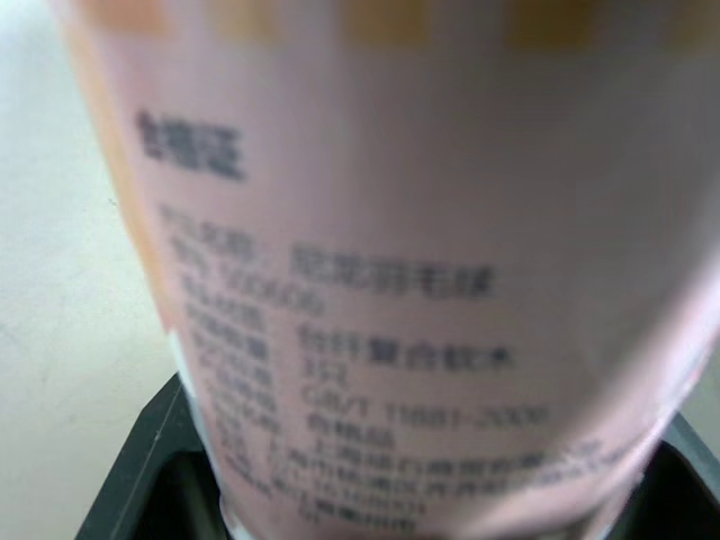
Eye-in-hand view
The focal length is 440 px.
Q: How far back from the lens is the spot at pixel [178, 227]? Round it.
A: 6 cm
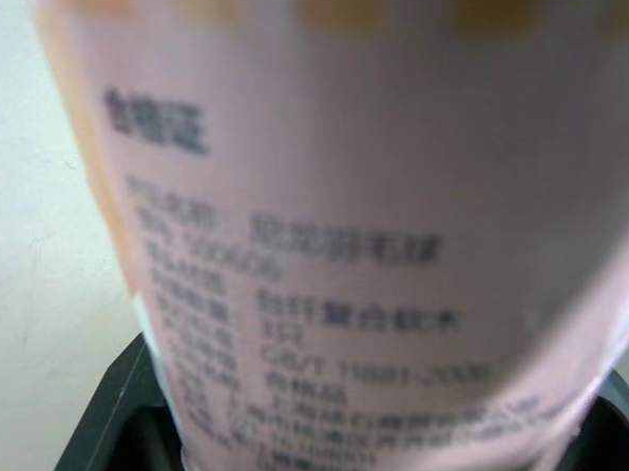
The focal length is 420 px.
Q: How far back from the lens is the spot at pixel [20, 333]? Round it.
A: 11 cm
